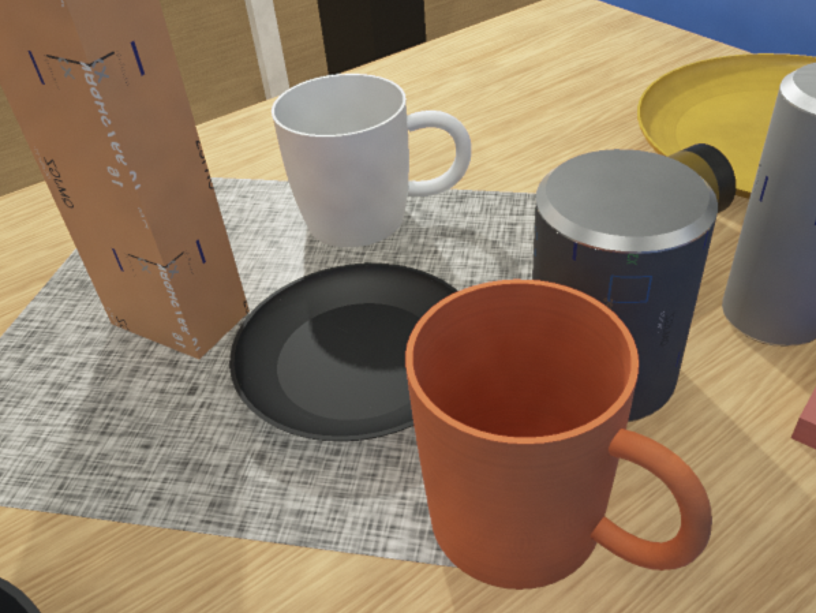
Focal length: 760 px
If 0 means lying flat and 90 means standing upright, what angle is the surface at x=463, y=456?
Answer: 89°
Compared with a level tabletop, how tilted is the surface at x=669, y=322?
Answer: 90°
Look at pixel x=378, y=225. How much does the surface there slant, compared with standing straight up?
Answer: 11°
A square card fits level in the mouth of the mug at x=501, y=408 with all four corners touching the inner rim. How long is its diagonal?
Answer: 76 millimetres
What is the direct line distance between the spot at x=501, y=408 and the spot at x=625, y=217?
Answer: 101 millimetres
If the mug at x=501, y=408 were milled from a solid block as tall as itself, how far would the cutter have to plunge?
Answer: 93 millimetres
